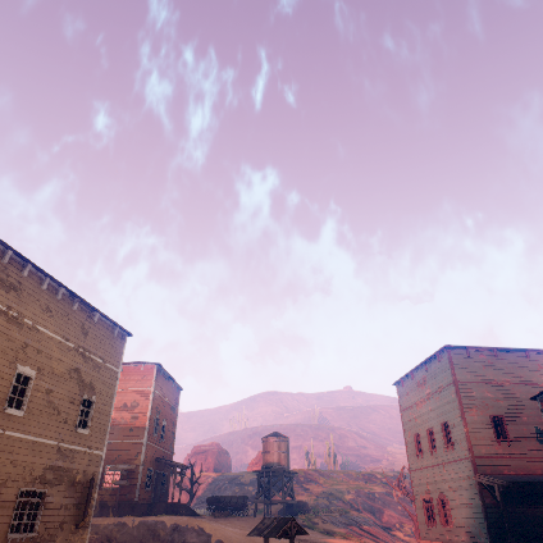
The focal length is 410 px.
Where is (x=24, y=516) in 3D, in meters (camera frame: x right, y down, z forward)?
(-8.94, 8.94, 14.93)

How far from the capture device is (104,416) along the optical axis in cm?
1996

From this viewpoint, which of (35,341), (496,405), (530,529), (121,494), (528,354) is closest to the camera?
(35,341)

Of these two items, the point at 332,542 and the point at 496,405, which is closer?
the point at 496,405

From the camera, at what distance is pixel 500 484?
748 inches

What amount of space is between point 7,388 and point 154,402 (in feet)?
65.4

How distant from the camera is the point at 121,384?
33.8 m

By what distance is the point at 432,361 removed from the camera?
26.1 metres

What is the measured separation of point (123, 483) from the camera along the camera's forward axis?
28.3 metres

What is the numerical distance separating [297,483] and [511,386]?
3293cm

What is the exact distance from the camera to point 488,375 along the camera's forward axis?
23.8 m

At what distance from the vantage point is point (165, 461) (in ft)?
109

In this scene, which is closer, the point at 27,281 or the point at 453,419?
the point at 27,281

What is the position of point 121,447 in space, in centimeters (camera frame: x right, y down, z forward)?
(-1144, 1350, 3127)

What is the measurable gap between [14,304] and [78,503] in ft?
29.7

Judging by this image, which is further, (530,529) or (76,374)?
(530,529)

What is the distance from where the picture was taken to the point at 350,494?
45722 millimetres

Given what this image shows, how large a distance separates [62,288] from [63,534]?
9.98m

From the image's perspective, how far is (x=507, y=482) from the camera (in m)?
18.7

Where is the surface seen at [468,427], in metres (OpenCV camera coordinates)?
(10.74, 8.54, 22.09)

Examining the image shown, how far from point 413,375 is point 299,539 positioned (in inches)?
514

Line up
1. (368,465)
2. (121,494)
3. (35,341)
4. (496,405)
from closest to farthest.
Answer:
(35,341) < (496,405) < (121,494) < (368,465)

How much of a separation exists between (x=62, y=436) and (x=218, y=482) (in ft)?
133
